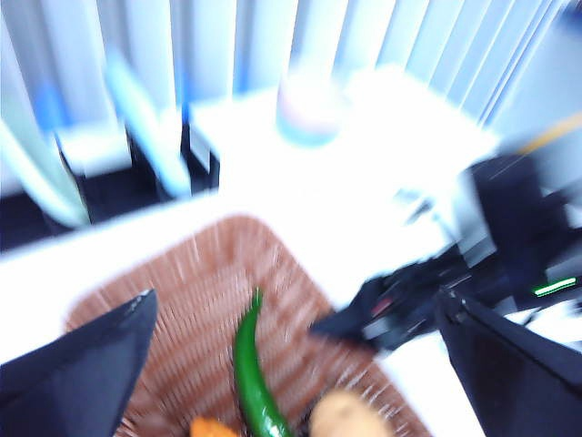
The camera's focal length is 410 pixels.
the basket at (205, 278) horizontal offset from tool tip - 107 millimeters left
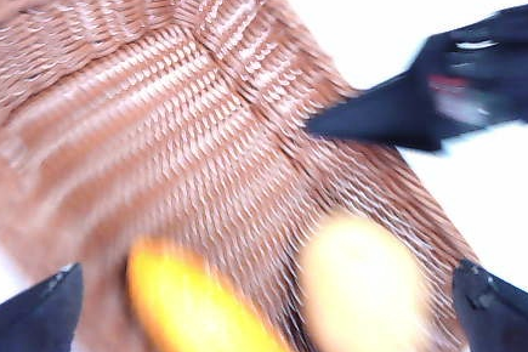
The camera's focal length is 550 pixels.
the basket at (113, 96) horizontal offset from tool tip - 94 millimeters left
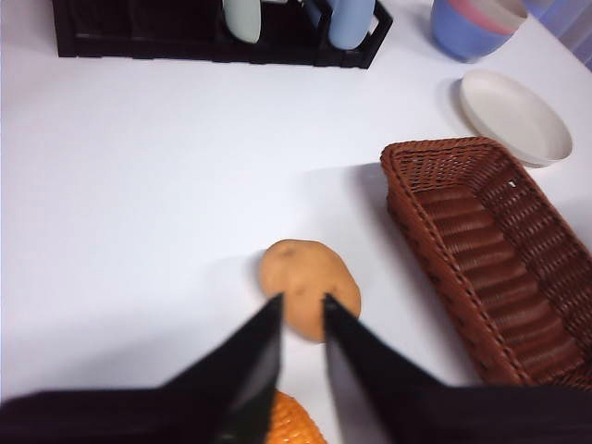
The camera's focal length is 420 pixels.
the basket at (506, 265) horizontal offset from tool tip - 212 millimeters right
